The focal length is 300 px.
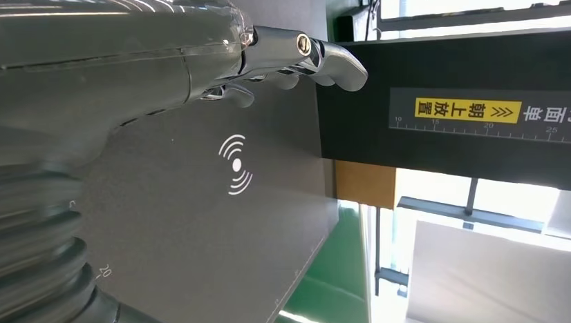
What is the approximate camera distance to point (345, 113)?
0.364 metres

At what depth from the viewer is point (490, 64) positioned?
26.3cm

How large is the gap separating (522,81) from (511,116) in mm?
33

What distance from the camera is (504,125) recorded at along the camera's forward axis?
0.911 ft

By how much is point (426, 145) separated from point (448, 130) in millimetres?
29

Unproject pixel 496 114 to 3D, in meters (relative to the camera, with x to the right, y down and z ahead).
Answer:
(0.198, -0.044, 0.277)

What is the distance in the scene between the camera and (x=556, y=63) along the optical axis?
0.239 metres

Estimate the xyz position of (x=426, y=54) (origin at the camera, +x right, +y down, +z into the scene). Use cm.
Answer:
(13.6, -10.3, 28.8)

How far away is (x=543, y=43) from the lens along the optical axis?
239mm

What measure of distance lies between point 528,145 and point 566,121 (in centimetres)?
3.3

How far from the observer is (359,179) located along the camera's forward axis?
0.474 metres

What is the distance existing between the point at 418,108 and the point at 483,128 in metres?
0.063

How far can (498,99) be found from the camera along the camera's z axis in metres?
0.271

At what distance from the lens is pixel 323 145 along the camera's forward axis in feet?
1.321

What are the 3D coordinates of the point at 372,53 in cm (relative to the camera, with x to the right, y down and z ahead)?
(9.3, -11.5, 31.7)

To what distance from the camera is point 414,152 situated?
13.35 inches

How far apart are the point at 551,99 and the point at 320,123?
228 mm

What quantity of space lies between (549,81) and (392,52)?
0.133m
